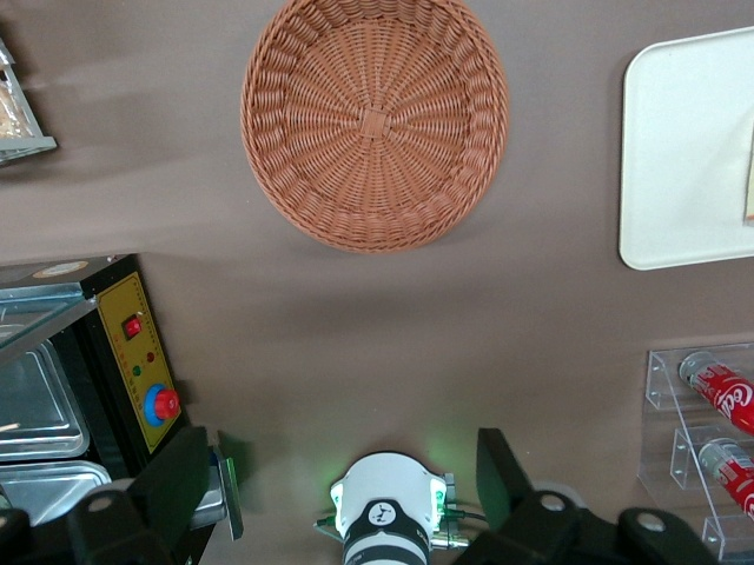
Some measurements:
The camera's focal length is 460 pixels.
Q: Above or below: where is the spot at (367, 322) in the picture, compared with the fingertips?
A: Above
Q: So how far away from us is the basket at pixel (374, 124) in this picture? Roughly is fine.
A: 539 millimetres
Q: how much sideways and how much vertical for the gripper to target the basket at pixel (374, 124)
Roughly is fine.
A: Right: 7 millimetres / up: 181 millimetres
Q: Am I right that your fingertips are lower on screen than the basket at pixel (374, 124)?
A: Yes
